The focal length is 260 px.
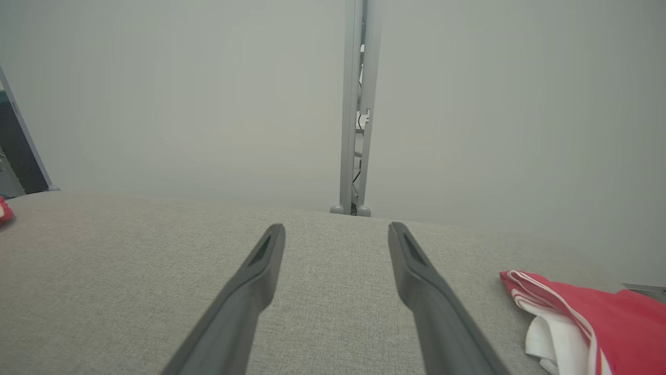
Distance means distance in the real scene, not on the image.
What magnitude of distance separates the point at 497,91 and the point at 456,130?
0.383ft

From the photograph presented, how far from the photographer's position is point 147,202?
44.9cm

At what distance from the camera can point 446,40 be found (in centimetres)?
54.5

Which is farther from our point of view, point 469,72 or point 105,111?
point 105,111

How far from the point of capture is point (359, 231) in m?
0.37

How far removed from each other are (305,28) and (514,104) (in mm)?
498

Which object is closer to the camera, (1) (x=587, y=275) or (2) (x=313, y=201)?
(1) (x=587, y=275)

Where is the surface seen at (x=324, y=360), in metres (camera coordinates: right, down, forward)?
(-0.005, 0.129, 0.188)

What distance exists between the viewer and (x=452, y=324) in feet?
0.21

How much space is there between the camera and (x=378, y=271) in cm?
28.3

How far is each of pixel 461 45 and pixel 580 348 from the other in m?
0.56

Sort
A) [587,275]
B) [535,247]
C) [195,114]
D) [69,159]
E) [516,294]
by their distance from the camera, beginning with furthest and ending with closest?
[69,159], [195,114], [535,247], [587,275], [516,294]

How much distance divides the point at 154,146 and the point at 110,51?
25.0 centimetres

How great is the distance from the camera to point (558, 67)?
0.53 meters

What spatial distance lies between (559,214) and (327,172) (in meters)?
0.61

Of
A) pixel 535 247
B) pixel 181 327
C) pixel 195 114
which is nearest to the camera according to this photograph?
pixel 181 327

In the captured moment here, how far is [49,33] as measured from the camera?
0.61m

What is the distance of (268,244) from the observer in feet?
0.30

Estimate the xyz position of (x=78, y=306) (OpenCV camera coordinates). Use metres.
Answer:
(-0.229, 0.109, 0.222)

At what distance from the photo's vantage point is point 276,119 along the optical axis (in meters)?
0.65

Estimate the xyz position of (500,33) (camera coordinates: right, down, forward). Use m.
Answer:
(0.349, -0.318, 0.522)

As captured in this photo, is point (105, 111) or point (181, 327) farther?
point (105, 111)

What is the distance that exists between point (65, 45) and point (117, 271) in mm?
741
